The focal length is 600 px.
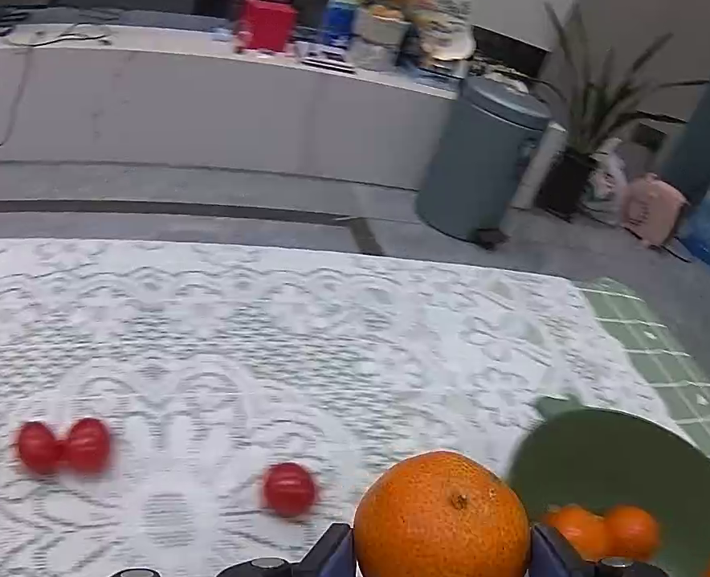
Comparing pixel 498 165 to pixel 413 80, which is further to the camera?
pixel 413 80

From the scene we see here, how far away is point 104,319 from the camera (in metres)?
0.416

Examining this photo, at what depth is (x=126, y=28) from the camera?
1460mm

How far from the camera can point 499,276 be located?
0.620 m

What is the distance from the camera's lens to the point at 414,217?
64.78 inches

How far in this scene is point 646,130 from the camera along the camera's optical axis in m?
2.182

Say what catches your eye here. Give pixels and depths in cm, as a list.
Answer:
- green bowl (614, 446): 35.1 cm

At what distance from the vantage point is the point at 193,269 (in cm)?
49.2

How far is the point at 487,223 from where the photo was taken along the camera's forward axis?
160.2cm

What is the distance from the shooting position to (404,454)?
0.383m

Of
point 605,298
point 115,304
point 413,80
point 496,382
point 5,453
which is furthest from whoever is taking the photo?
point 413,80

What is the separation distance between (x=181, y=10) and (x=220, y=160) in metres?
0.506

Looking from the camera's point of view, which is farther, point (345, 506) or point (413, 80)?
point (413, 80)

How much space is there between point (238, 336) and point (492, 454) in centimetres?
20.4

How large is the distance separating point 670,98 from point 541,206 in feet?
2.512

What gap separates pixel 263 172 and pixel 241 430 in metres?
1.331

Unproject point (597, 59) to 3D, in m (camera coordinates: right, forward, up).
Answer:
(0.815, 1.893, 0.845)

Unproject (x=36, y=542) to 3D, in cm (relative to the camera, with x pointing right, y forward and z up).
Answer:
(-17.5, 26.5, -12.3)
